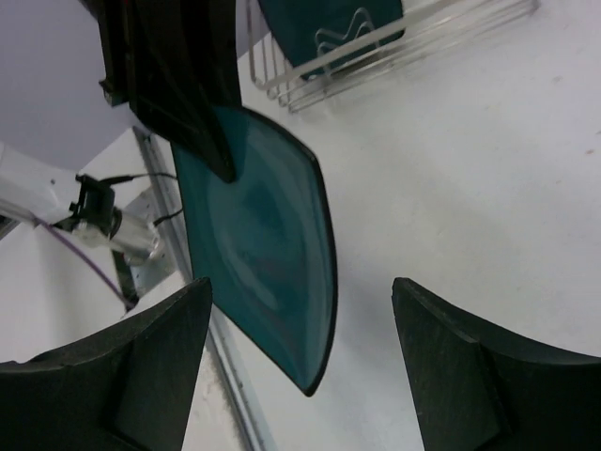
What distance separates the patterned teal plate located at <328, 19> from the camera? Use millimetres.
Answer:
Somewhere near 519mm.
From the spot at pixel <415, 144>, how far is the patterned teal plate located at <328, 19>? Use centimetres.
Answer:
21.7cm or so.
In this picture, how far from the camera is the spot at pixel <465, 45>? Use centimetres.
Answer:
Estimated at 52.0cm.
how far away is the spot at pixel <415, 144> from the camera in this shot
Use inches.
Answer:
It's about 19.7in away.
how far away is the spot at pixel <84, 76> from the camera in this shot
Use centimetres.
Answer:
About 69.4cm from the camera.
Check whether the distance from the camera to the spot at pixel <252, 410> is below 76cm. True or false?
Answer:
true
